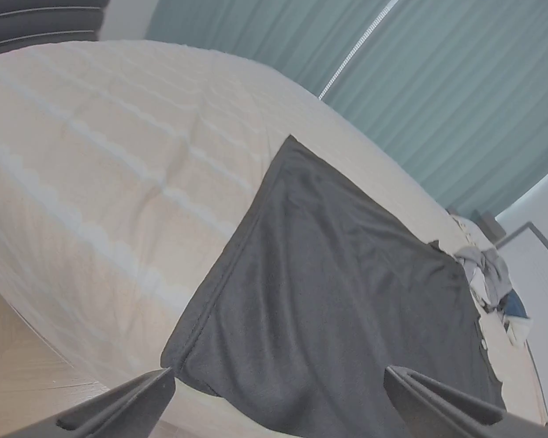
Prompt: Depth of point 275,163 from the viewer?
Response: It's 0.312 metres away.

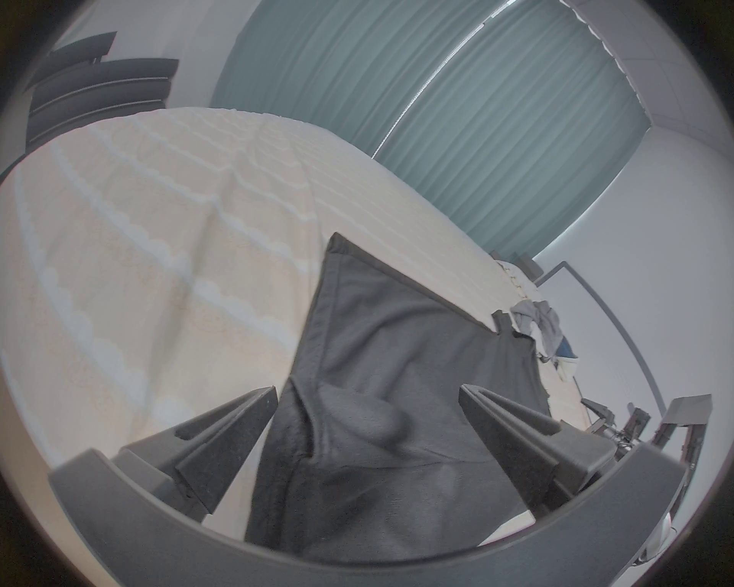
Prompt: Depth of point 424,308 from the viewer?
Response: It's 0.250 metres away.

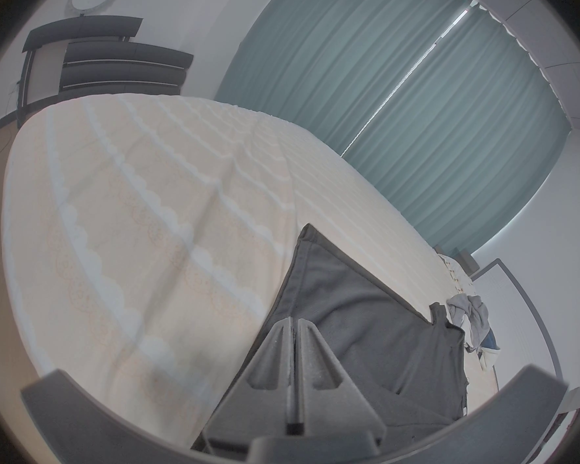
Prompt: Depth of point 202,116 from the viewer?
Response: It's 0.326 metres away.

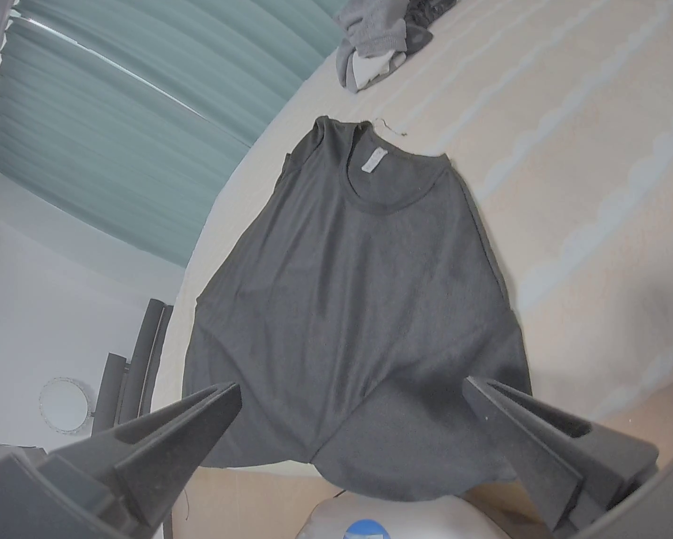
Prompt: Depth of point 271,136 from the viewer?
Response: It's 0.907 metres away.

